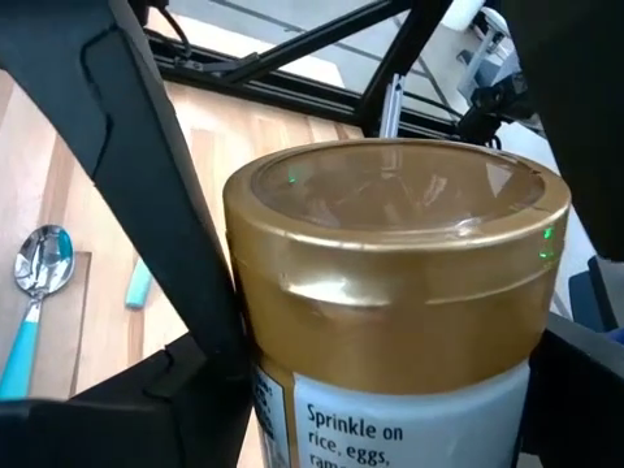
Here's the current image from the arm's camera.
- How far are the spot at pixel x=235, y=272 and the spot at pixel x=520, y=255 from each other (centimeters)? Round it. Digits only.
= 4
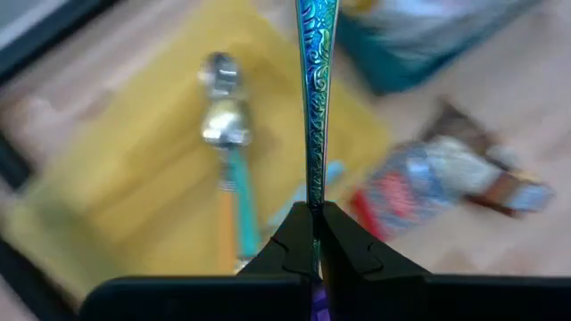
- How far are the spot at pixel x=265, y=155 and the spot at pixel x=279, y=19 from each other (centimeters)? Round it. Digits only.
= 14
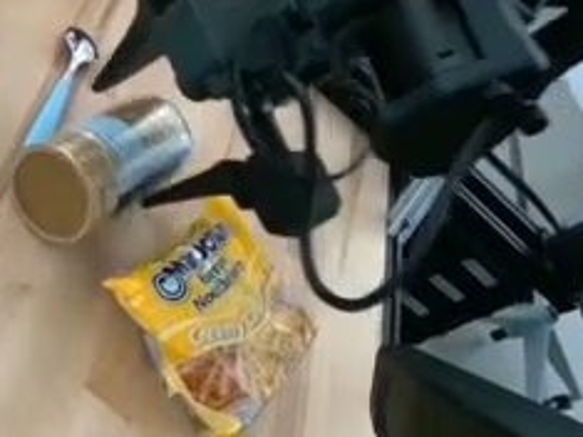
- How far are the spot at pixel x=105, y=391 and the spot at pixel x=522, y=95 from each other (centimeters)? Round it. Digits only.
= 25
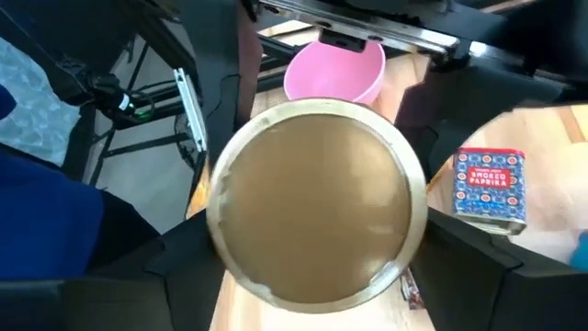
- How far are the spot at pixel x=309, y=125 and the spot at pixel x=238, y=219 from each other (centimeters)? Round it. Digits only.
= 3
